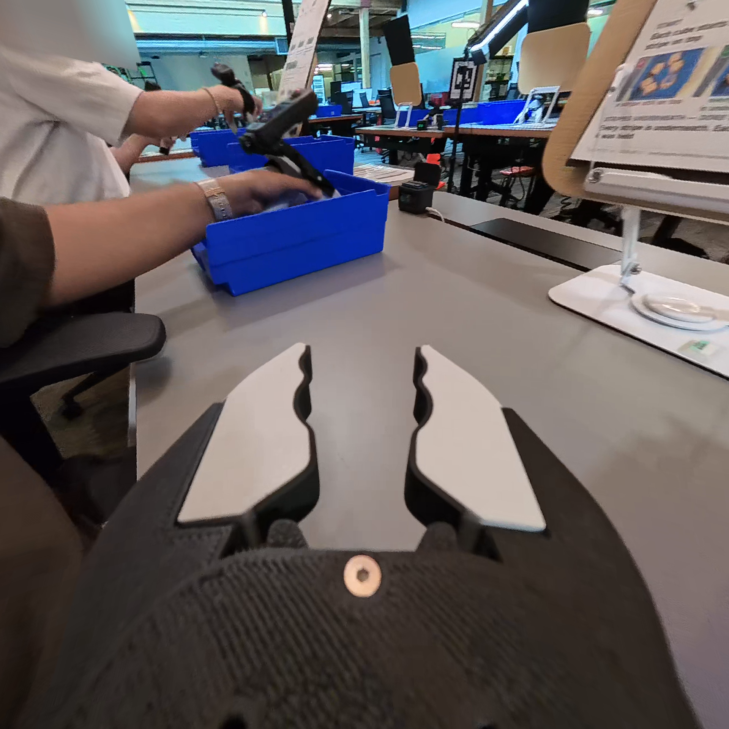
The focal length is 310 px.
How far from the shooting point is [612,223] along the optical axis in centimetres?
232.9

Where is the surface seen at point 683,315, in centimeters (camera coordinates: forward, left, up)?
(33.1, -34.5, 5.3)

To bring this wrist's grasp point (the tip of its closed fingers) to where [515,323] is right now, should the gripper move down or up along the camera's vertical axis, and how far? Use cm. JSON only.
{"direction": "up", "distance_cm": 4.1}

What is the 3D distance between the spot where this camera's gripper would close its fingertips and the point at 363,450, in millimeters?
118

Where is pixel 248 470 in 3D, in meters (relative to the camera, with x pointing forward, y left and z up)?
(0.072, 0.027, -0.025)

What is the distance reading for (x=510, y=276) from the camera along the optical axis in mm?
446

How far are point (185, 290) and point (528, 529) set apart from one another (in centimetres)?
51.7

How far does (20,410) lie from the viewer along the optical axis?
0.31 meters

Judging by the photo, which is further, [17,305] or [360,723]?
[17,305]

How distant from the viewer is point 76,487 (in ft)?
0.94

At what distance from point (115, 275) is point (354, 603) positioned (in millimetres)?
428

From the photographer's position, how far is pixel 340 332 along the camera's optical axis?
0.36 m

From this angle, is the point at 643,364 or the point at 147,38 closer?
the point at 643,364

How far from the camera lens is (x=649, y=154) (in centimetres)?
26.2

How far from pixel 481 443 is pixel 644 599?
3.9 centimetres

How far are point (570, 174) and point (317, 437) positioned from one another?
14.33 inches

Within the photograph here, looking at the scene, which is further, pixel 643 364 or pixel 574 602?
pixel 643 364

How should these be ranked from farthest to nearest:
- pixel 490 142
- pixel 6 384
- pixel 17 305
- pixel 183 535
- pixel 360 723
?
pixel 490 142
pixel 17 305
pixel 6 384
pixel 183 535
pixel 360 723

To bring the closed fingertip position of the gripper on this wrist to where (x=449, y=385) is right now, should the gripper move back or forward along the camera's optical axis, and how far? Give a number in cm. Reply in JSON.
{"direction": "back", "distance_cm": 4.2}

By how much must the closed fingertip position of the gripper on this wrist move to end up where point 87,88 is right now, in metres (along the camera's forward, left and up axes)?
(0.412, 0.505, 0.497)

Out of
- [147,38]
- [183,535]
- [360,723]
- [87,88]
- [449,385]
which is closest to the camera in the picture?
[360,723]

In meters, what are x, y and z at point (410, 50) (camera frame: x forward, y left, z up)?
(2.062, -0.308, 2.116)

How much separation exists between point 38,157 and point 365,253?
70.8 cm

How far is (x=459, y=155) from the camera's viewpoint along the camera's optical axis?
9.526 feet

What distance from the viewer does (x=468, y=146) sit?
1977mm

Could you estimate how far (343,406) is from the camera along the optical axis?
0.891 ft

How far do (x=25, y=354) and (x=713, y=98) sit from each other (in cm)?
61.0
